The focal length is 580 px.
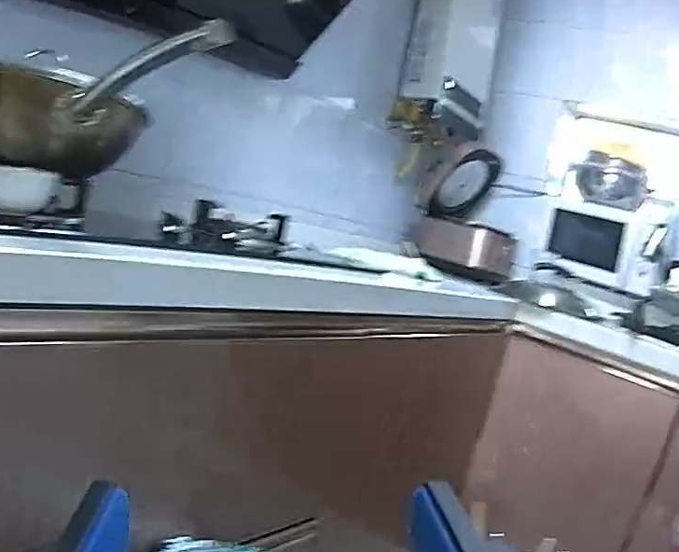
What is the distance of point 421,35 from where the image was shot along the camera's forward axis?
1.647 metres

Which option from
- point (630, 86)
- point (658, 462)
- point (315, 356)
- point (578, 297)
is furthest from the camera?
point (630, 86)

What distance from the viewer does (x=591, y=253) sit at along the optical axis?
1.680 metres

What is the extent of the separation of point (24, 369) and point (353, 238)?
131.1 cm

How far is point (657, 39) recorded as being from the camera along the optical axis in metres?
1.620

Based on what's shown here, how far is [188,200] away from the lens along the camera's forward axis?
121.2 cm

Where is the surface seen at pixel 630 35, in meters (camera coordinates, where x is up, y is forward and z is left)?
(0.844, 1.673, -1.018)

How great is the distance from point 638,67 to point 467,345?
1.270 meters

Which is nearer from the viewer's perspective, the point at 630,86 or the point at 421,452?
the point at 421,452

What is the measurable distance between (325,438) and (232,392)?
0.229 metres

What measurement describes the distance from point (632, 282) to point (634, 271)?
3.1cm

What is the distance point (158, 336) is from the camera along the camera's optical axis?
538 mm

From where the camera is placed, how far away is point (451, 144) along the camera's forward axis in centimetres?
185.8

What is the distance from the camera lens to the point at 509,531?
1.246 m

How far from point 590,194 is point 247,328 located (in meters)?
1.456

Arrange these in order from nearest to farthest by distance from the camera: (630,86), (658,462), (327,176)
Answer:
(658,462) < (327,176) < (630,86)

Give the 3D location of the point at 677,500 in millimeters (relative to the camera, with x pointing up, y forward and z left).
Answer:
(-453, 1015, -750)

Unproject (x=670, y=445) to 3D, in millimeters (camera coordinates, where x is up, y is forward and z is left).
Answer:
(-336, 1045, -722)

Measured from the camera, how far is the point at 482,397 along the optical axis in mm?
1275

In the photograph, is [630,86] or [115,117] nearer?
[115,117]

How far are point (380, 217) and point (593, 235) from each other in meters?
0.684

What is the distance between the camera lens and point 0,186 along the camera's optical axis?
19.00 inches

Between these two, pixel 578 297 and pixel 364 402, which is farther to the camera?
pixel 578 297
